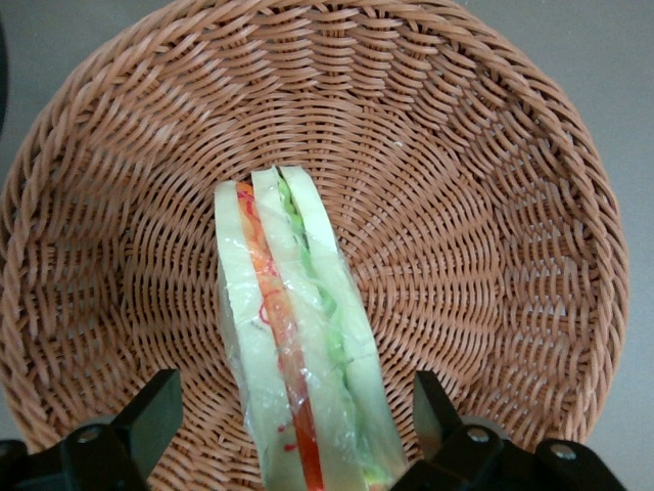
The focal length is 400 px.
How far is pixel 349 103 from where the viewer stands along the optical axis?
214 mm

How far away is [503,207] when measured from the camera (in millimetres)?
218

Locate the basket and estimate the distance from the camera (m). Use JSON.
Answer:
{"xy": [491, 185], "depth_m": 0.217}

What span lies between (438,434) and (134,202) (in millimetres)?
190

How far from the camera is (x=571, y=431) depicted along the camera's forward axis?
18.8 centimetres

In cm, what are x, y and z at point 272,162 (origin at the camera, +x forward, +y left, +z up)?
(21.0, 3.0, 4.7)

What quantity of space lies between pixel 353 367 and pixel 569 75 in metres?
0.220

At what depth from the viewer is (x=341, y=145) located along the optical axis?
21.2 centimetres

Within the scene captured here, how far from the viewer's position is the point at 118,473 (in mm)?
86

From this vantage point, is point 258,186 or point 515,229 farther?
point 515,229

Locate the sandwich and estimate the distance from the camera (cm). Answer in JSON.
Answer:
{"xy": [295, 348], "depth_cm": 13.9}

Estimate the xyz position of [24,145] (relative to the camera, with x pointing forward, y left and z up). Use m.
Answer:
(0.171, 0.133, 0.046)

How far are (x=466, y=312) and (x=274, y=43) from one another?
173mm

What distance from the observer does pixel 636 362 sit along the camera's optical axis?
252 mm

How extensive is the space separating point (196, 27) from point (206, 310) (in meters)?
0.139

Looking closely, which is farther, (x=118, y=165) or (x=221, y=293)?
(x=118, y=165)

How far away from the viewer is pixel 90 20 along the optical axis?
216mm

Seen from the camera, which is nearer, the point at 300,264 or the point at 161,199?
the point at 300,264

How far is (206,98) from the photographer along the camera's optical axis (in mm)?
201
